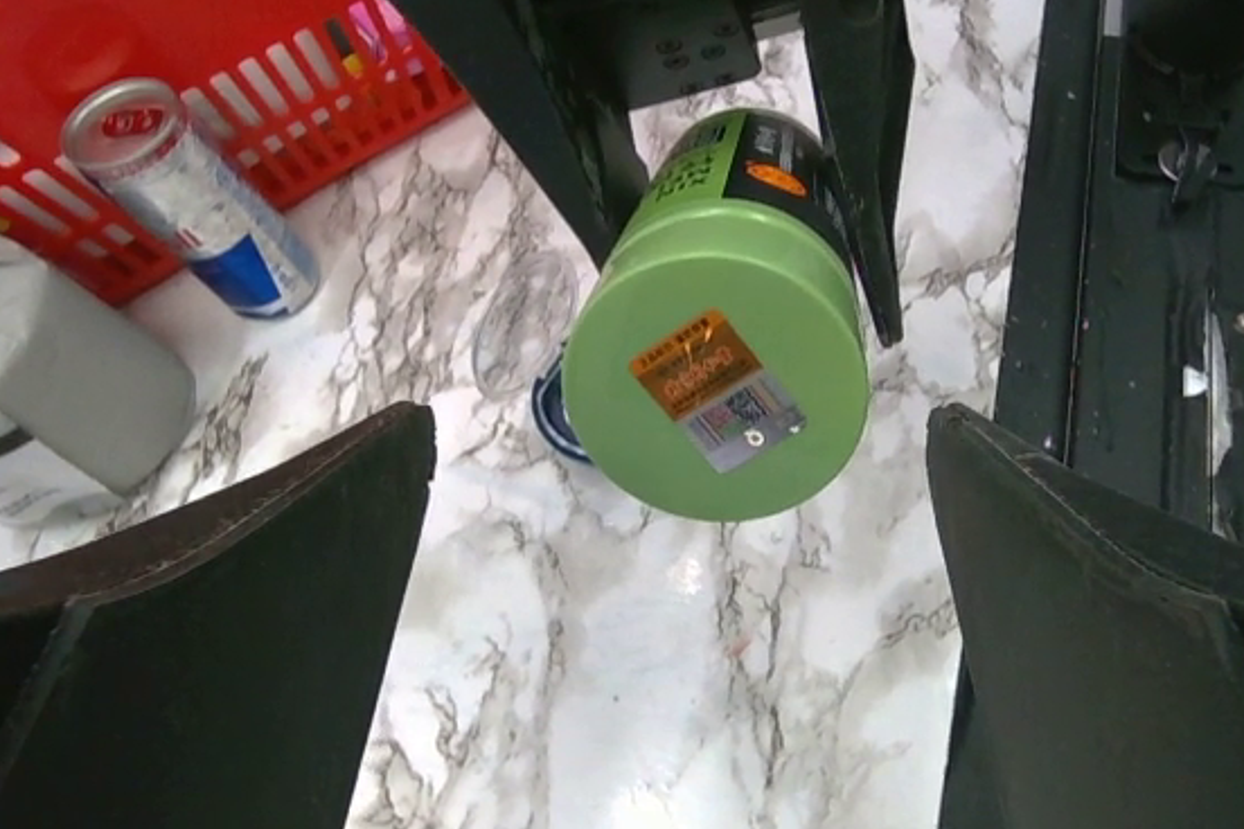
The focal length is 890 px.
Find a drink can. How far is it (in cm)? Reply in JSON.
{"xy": [136, 143], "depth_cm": 37.4}
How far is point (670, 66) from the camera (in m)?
0.23
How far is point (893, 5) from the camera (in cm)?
18.8
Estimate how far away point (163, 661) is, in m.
0.08
